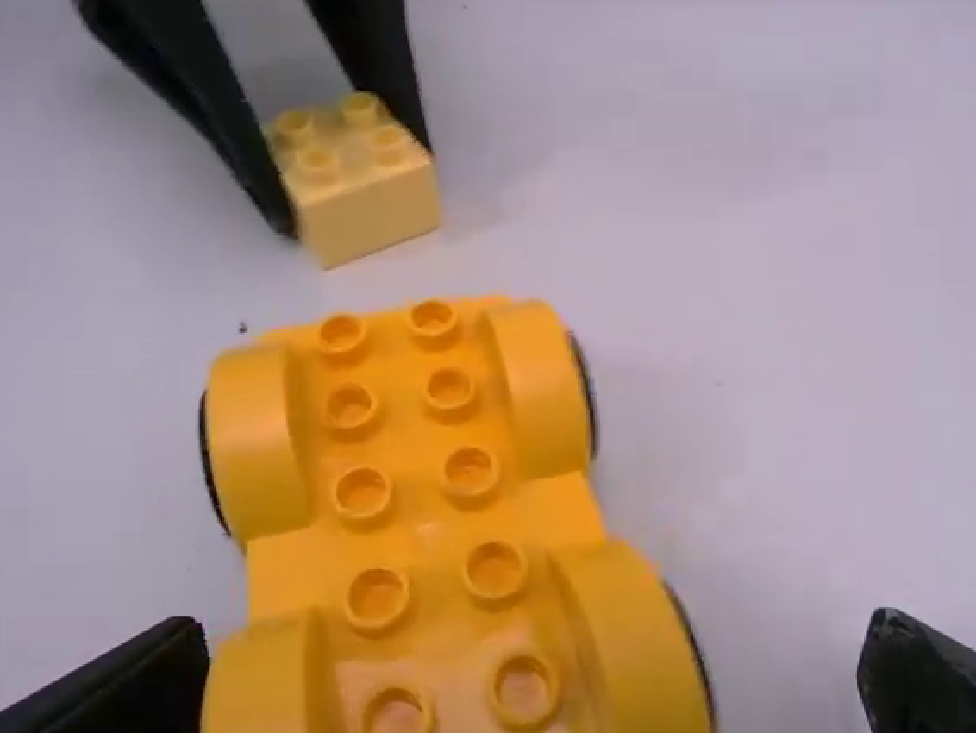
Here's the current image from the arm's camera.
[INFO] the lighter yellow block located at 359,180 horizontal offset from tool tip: left 3.8cm
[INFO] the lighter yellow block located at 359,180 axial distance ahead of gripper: 8.4cm
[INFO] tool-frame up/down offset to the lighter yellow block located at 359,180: up 5.2cm
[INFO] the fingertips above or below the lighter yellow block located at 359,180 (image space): below
